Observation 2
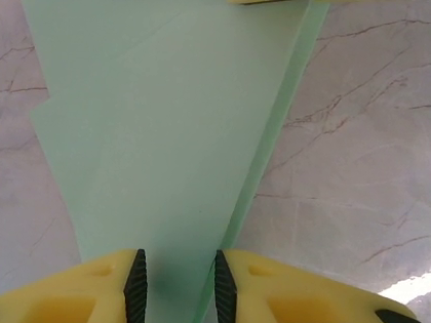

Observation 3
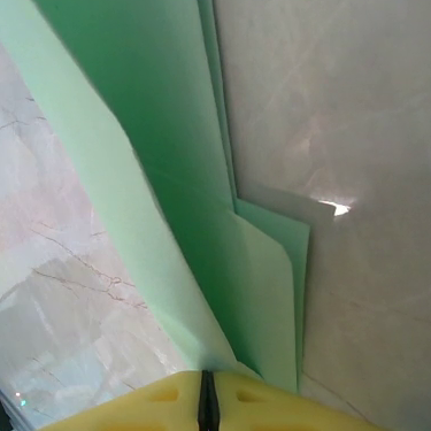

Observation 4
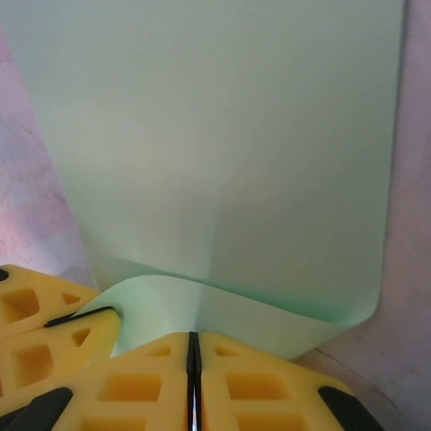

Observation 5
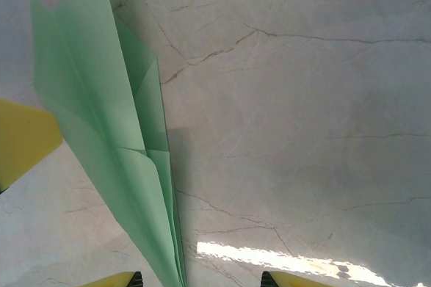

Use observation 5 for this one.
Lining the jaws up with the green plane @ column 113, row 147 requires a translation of 50 millimeters to the left and 15 millimeters up.
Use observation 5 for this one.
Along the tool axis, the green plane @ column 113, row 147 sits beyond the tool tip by 87 millimeters.
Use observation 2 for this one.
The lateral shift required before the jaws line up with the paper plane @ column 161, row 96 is 5 millimeters to the left.
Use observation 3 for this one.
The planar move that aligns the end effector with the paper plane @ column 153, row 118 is 10 millimeters to the left and 55 millimeters up.
